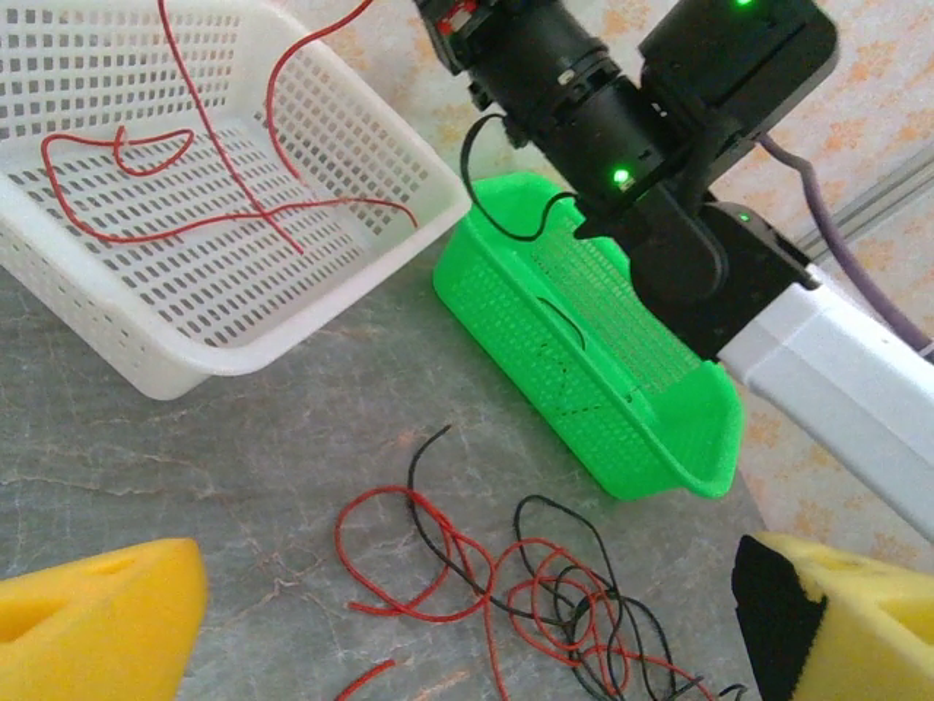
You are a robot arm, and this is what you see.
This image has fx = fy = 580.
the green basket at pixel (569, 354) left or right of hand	Right.
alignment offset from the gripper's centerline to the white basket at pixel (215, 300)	Left: 179 millimetres; down: 71 millimetres.
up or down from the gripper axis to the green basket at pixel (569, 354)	Down.
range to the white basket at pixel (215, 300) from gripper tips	363 millimetres.
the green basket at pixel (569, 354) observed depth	490 millimetres.
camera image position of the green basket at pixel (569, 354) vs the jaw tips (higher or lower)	Higher.
